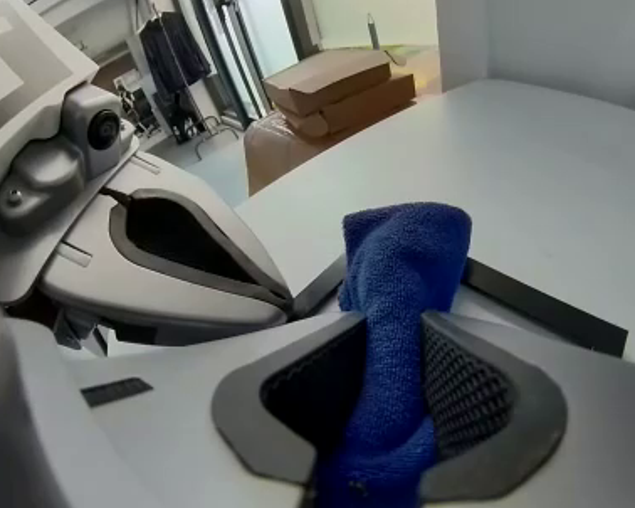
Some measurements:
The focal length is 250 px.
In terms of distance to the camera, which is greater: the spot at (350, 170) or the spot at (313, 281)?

the spot at (350, 170)

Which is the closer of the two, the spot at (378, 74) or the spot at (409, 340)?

the spot at (409, 340)

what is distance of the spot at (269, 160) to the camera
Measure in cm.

approx. 53.2 centimeters

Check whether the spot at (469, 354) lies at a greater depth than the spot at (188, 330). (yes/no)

no

